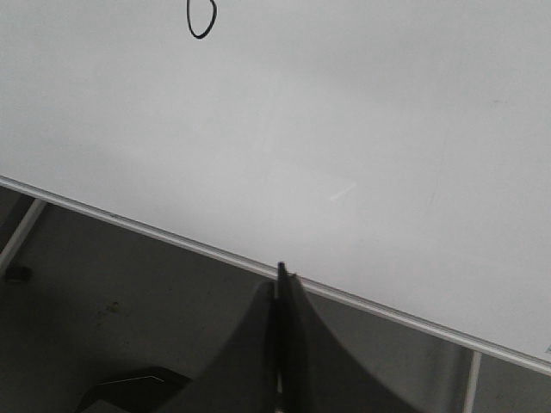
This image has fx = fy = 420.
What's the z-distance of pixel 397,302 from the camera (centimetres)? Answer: 45.8 cm
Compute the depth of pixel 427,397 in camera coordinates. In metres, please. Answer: 1.053 m
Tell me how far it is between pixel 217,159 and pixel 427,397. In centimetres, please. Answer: 92.2 cm
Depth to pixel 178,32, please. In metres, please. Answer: 0.381 m
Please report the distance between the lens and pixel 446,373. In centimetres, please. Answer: 107.1 cm
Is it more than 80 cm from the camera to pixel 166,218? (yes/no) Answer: no
